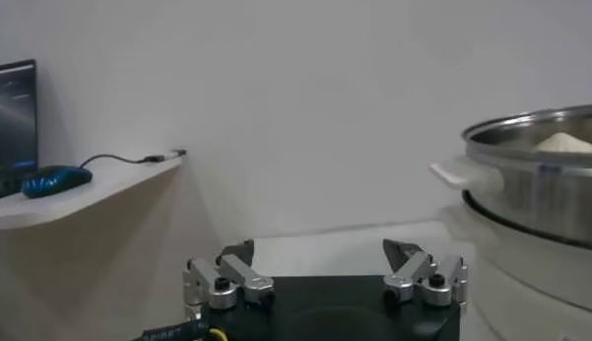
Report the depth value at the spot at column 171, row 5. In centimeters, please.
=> That's 63.2 centimeters.
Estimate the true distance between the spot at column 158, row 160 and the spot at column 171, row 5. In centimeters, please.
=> Somewhere around 30.3 centimeters.
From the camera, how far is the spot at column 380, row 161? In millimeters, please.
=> It's about 648 millimeters away.
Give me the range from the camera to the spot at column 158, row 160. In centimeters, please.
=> Estimated at 62.9 centimeters.
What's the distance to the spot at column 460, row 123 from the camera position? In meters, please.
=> About 0.614 meters from the camera.
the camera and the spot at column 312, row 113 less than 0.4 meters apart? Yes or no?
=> No.
